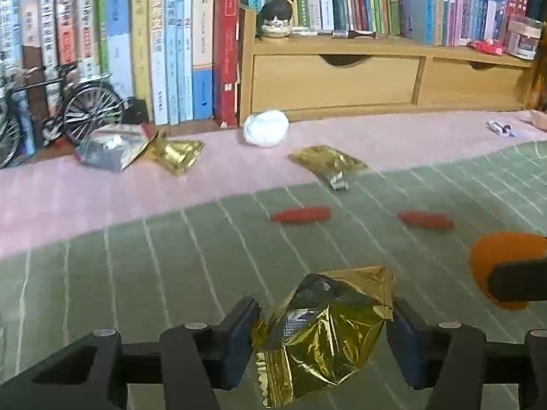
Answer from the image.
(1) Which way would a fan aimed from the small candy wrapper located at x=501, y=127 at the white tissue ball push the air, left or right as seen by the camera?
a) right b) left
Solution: b) left
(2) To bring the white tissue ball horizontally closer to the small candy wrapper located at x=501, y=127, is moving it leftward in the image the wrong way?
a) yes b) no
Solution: a) yes
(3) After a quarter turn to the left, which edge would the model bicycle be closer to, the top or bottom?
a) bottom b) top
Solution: a) bottom
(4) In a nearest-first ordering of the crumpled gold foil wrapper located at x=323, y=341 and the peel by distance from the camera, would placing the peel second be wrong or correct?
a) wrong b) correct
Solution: b) correct
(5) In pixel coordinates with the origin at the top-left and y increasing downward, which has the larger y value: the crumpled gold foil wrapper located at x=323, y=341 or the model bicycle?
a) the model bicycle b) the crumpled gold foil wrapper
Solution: b) the crumpled gold foil wrapper
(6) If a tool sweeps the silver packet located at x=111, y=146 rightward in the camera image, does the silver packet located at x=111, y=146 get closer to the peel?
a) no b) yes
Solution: b) yes
